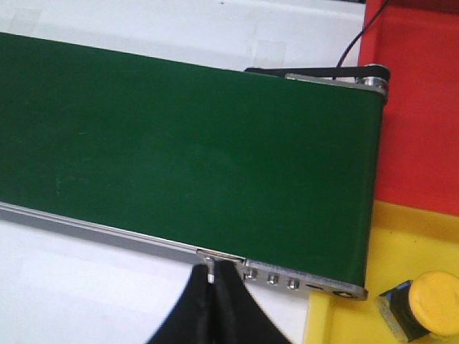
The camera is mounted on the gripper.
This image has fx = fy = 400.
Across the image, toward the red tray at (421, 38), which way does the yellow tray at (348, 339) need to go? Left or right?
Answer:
right
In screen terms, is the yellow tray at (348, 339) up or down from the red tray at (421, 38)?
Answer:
down
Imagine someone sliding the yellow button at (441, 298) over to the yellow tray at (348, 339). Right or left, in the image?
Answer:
left
